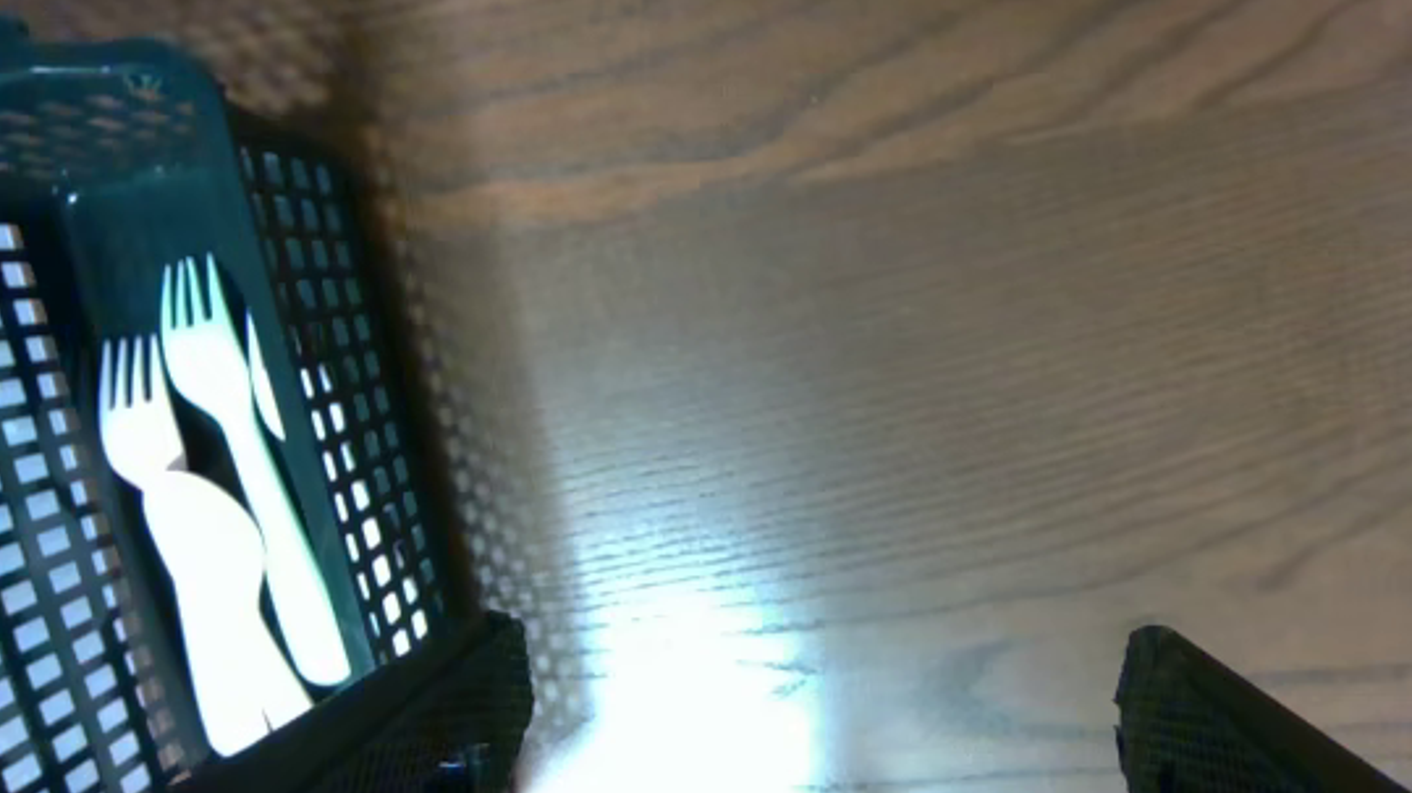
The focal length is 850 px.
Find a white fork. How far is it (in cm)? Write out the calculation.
Location: (200, 336)
Edge pixels: (174, 267), (316, 680)
Size in the image = √((316 - 174)² + (680 - 267)²) = 437 px
Physical size ≈ 15.4 cm
Depth = focal length · physical size / size in the image = 850 · 15.4 / 437 = 30.0 cm
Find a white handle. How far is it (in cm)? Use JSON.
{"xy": [297, 590], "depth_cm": 30.1}
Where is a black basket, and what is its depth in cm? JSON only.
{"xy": [140, 176], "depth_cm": 28.6}
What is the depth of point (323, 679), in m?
0.307
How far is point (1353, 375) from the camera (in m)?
0.308
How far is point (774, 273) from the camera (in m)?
0.300
